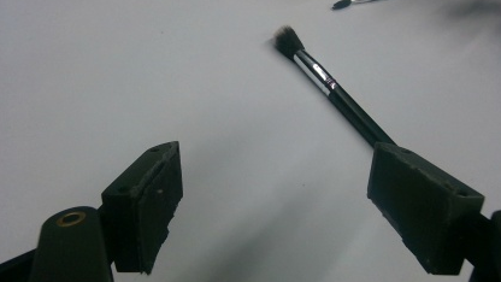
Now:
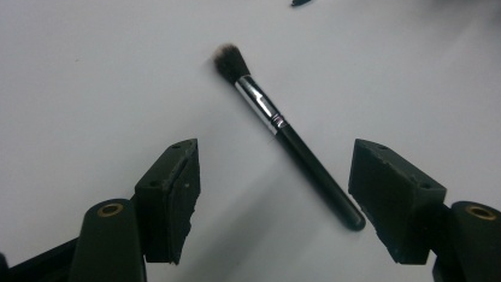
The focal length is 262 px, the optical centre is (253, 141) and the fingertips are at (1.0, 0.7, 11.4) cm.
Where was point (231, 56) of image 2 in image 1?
[290, 34]
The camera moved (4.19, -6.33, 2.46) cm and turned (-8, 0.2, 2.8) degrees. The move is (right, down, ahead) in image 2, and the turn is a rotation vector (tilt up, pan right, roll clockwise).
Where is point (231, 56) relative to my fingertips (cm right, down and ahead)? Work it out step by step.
Match in image 1: (290, 34)
Lens distortion: small
Corrected for the turn = (290, 34) rotated by (8, -0.2, -2.8) degrees = (285, -13)
Parallax in y = -13 - 56 = -69 px
Pixels from centre = -13 - 141 = -154 px
Depth = (focal length * move down - pixels from centre * move ahead) / parallax = (262 * (-6.33) - (-154) * 2.46) / (-69) = (-1658.46 - (-378.84)) / (-69) = -1279.62 / (-69) = 18.5 cm
Right of the camera = (x - centre x) * depth / focal length = (231 - 253) * 18.5 / 262 = -1.6 cm
Down from the camera = (y - centre y) * depth / focal length = (56 - 141) * 18.5 / 262 = -6.0 cm
Offset = (right, down, depth) - fingertips = (-1.6, -6.0, 18.5) - (1.0, 0.7, 11.4) = (-2.6, -6.7, 7.1) cm
If I closed now, would that point be between the fingertips? no
